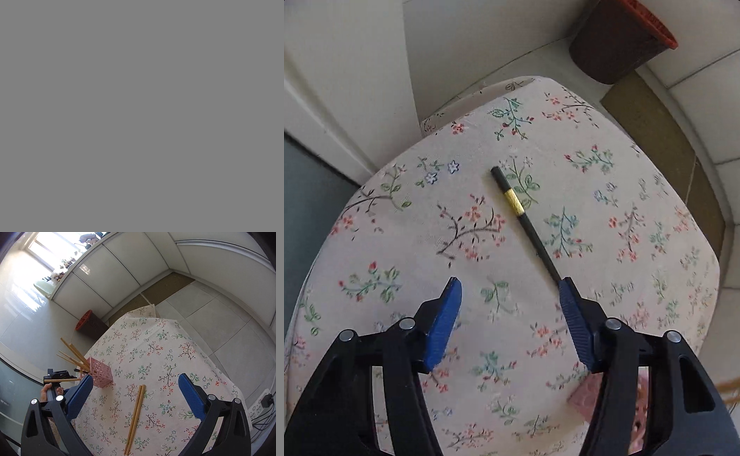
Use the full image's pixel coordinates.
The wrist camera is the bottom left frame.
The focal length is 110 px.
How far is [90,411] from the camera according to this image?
1.171ft

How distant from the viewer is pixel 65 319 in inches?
36.26

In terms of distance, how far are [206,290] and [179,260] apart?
34.4 centimetres

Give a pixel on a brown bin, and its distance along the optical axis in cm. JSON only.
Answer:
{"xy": [89, 325], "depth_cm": 93.2}

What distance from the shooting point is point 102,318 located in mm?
1229

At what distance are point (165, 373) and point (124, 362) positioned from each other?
6.58 inches

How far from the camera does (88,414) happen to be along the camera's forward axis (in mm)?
352

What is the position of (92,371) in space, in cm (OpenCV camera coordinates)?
(-13.8, 7.9, 30.6)

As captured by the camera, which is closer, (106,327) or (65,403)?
(65,403)

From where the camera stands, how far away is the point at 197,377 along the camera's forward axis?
209 millimetres

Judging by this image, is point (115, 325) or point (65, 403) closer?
point (65, 403)

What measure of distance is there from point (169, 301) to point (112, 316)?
704 millimetres

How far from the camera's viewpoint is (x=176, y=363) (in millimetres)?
260

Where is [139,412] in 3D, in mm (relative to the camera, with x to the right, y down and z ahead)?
(10, 180, 248)

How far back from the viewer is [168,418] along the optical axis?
0.653 ft

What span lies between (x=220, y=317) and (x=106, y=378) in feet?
2.20

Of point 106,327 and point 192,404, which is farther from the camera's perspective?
point 106,327

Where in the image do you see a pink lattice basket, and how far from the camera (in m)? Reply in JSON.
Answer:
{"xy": [101, 372], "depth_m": 0.348}

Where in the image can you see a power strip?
(259, 406)

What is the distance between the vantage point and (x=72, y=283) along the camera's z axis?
31.56 inches
